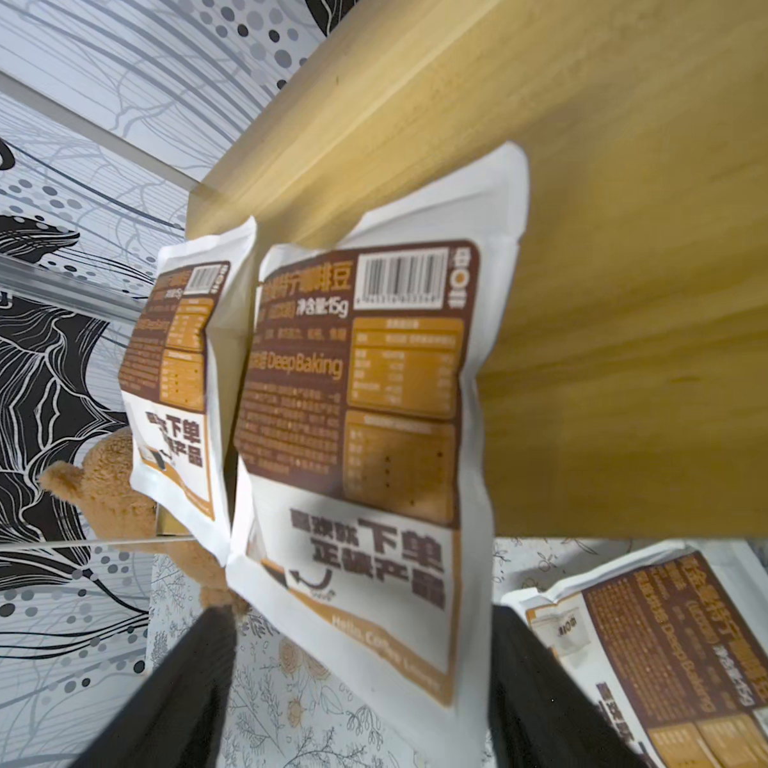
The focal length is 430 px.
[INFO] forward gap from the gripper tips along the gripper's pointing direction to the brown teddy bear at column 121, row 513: 246mm
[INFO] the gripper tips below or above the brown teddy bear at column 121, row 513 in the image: below
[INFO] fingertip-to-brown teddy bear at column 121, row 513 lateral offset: 223mm to the left
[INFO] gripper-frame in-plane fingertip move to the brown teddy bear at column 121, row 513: 223mm to the left / 193mm down
